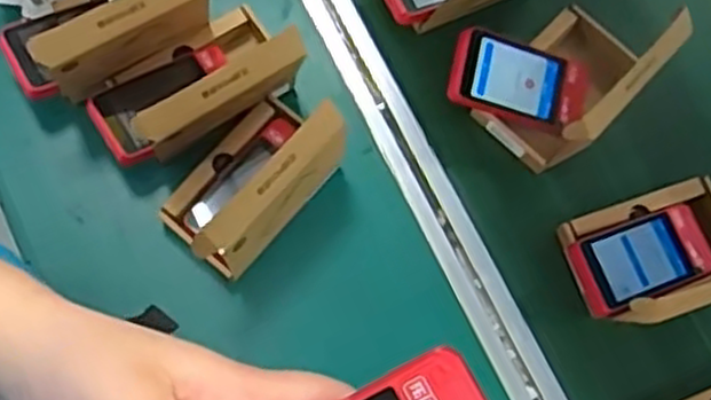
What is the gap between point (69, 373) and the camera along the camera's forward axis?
279 mm

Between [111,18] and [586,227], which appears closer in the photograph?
[111,18]

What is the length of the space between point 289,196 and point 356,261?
0.344 feet

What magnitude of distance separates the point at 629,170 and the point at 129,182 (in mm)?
426

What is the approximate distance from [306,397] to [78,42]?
1.310ft

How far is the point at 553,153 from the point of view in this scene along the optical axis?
722 mm

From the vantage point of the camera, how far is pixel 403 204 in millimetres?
702

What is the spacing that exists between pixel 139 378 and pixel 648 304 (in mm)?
450

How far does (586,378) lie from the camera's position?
69.9cm

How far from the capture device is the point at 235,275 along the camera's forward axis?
2.162 ft

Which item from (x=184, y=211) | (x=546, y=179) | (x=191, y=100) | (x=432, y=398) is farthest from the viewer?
(x=546, y=179)

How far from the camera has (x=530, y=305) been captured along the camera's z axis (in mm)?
716

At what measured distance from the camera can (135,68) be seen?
27.68 inches

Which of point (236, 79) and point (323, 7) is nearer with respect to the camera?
point (236, 79)

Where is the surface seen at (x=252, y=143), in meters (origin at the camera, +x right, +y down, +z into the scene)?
(-0.084, -0.045, 0.687)

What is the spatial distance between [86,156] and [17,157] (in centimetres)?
5.9

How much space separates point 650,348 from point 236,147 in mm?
384

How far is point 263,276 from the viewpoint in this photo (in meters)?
0.694

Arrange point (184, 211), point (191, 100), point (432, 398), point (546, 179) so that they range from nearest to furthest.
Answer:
point (432, 398) → point (191, 100) → point (184, 211) → point (546, 179)

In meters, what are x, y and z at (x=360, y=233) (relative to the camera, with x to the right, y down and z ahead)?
(0.004, 0.027, 0.696)

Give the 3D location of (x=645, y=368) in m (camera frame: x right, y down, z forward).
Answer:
(0.241, 0.140, 0.701)

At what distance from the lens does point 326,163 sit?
624mm

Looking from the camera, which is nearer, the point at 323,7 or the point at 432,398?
the point at 432,398
